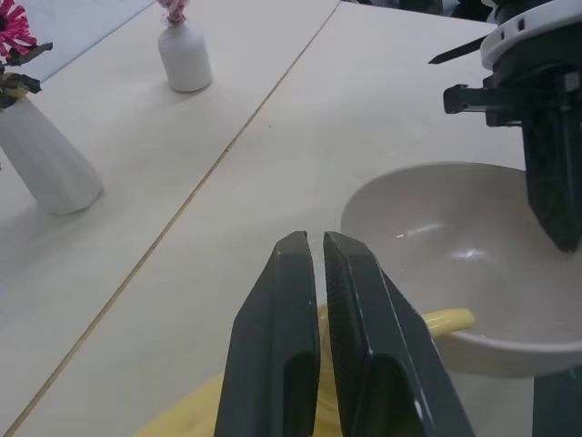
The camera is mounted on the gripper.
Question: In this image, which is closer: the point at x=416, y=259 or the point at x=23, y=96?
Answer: the point at x=416, y=259

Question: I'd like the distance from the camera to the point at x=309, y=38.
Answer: 60.5 centimeters

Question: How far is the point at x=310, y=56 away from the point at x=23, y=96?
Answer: 40.0 centimeters

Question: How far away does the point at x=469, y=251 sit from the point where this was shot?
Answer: 22.2 centimeters

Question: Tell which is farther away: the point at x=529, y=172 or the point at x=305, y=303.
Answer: the point at x=529, y=172

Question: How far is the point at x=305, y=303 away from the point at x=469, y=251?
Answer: 19.2 centimeters

